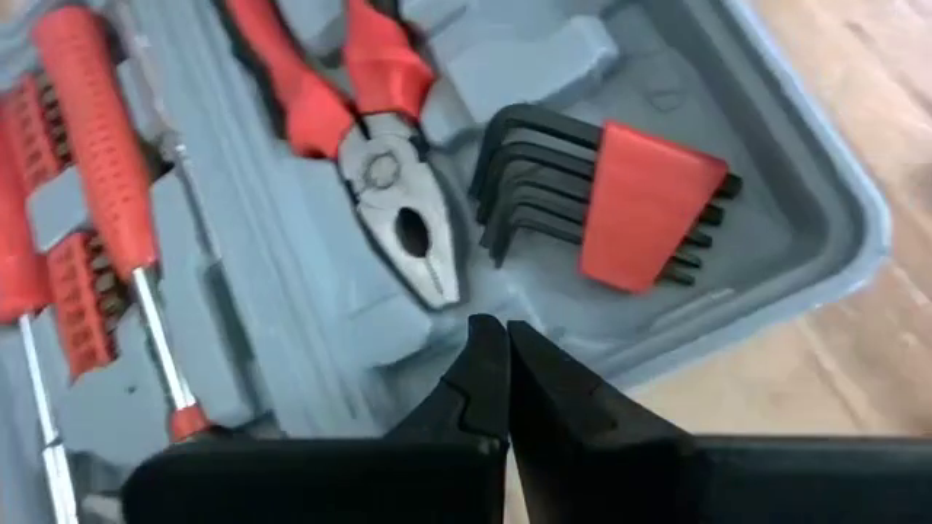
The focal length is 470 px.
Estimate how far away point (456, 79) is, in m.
0.12
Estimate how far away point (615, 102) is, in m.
0.12
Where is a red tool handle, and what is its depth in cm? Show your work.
Location: (69, 38)
Edges: (74, 150), (132, 131)
Apparent size = sqrt((132 - 74)^2 + (150 - 131)^2) = 61 px
Physical size ≈ 2.0 cm
Distance = focal length * physical size / apparent size = 470 * 2.0 / 61 = 15.4 cm
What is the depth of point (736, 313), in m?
0.10
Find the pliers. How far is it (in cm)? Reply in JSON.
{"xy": [373, 147], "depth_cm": 12.6}
